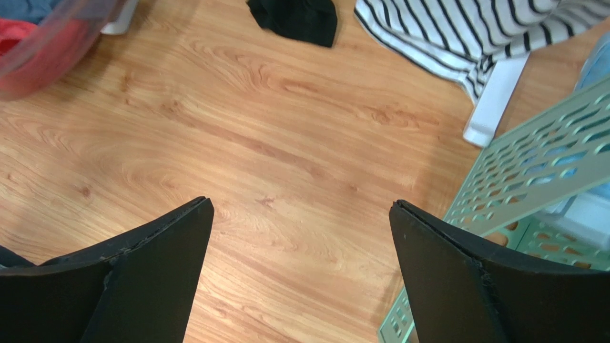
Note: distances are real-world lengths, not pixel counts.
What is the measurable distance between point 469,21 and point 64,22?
18.83 inches

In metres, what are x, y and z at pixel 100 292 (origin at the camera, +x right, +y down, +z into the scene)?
(-0.046, 0.028, 0.069)

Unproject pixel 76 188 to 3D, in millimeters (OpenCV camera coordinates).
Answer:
(-320, 26, 434)

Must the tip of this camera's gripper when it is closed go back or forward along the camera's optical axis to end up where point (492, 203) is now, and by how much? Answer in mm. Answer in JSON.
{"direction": "forward", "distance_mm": 91}

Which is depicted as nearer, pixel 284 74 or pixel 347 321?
pixel 347 321

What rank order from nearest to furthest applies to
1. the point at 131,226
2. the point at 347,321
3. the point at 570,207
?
the point at 570,207 → the point at 347,321 → the point at 131,226

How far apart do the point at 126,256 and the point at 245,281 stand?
1.052 feet

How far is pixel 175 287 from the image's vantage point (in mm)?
109

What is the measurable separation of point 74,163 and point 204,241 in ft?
1.367

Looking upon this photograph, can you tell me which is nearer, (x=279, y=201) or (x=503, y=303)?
(x=503, y=303)

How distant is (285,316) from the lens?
0.364 meters

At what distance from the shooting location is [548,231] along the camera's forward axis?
30.9 centimetres

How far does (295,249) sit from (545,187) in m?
0.264

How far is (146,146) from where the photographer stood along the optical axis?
1.417ft

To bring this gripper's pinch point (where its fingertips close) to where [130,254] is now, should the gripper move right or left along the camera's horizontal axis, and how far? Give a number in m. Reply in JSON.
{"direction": "left", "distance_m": 0.045}

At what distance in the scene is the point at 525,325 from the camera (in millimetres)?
61

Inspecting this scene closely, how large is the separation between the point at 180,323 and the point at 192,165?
327mm

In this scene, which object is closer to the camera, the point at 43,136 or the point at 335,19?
the point at 335,19

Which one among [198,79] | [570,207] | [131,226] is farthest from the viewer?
[198,79]

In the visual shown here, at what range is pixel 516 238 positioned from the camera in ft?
1.117

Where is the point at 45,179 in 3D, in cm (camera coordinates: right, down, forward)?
(-37.3, 1.4, 44.4)

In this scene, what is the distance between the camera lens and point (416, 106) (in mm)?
391

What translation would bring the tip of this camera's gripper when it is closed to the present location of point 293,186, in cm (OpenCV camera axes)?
(-0.9, 0.3, 24.3)

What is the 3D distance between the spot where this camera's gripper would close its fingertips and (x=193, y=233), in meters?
0.050

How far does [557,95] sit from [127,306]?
0.478 meters

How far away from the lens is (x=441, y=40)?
38.4 cm

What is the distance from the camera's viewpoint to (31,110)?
47.0 cm
